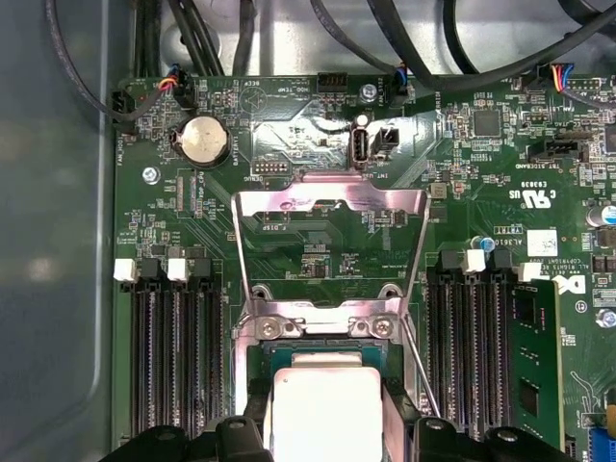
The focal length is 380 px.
The point at column 447, row 320 and the thin locking lever located at column 415, row 363 sit about 22mm from each other.
Of the point at column 447, row 320 and the point at column 66, row 334, the one nearer the lens is the point at column 66, row 334.
The z-distance from the camera to the green memory stick located at column 534, row 366 is 140mm.
The distance of the point at column 264, row 397 from the green memory stick located at column 534, row 366 is about 100mm.
The camera is separated from the point at column 514, row 392 by 152mm.
The real-world distance between the point at column 66, row 334 and the point at column 514, row 392 is approximately 172mm.
Looking through the camera, the point at column 264, row 397 is about 134mm away.
Of the point at column 128, row 427 and the point at column 482, row 448, the more remote from the camera is the point at column 128, row 427.
